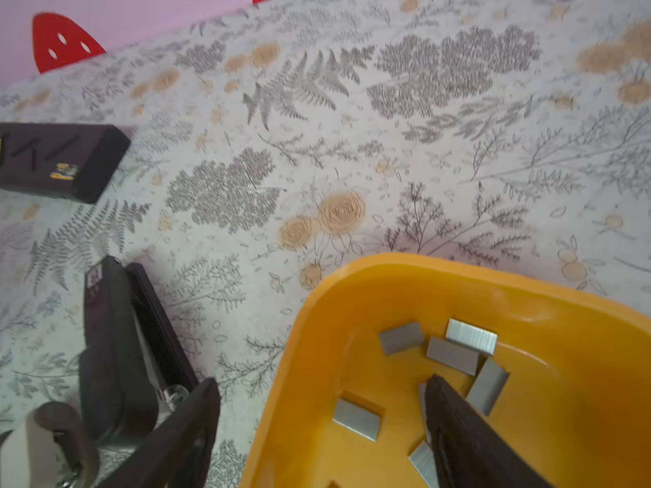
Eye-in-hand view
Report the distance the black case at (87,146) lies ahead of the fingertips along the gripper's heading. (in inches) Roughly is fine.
10 inches
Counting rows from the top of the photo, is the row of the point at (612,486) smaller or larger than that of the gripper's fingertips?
larger
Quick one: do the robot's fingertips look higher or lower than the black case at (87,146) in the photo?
lower
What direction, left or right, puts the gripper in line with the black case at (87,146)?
left
